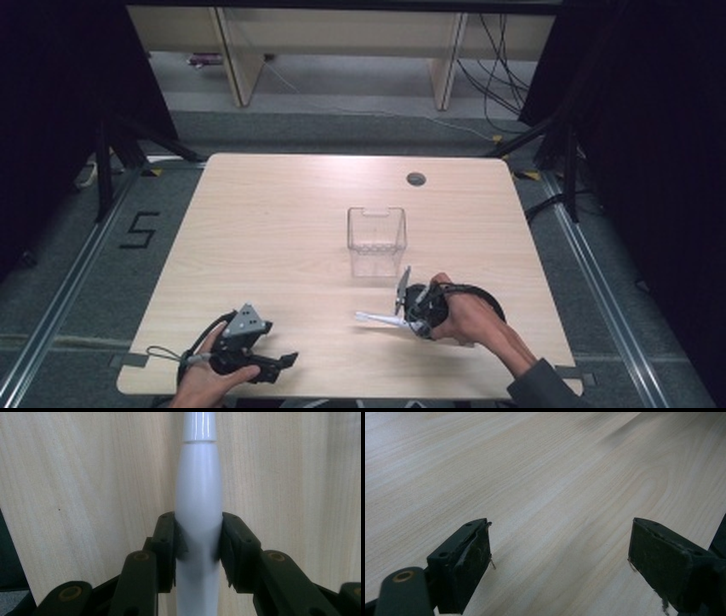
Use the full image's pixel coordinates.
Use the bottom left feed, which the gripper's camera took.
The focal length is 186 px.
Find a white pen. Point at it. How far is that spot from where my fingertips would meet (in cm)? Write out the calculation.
Where the fingertips would meet: at (194, 524), depth ≈ 11.2 cm
White pen: at (197, 497), depth ≈ 8.3 cm
Ahead = object depth − fingertip depth = 8.3 − 11.2 = -2.9 cm
Right of the fingertips ≈ -0.1 cm
Down from the fingertips ≈ -1.4 cm
Straight-line distance = √(ahead² + right² + down²) = √((-2.9)² + (-0.1)² + (-1.4)²) = 3.2 cm
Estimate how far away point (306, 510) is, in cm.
12.4
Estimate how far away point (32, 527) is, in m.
0.115
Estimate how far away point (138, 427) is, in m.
0.106
